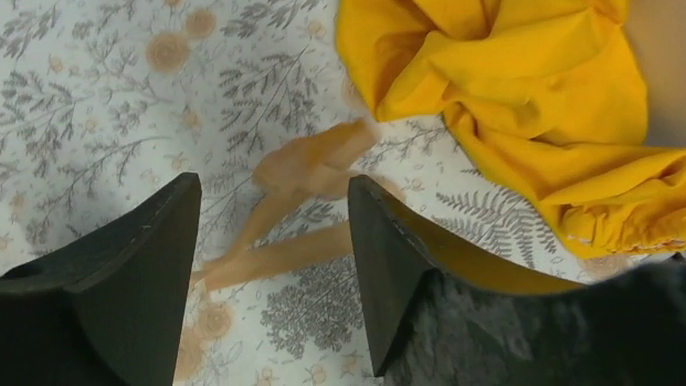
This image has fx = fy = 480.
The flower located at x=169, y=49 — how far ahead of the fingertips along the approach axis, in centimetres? 25.5 cm
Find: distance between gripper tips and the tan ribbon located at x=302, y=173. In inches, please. 10.6 in
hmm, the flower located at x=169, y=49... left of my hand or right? left
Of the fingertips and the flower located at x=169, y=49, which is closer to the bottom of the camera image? the fingertips
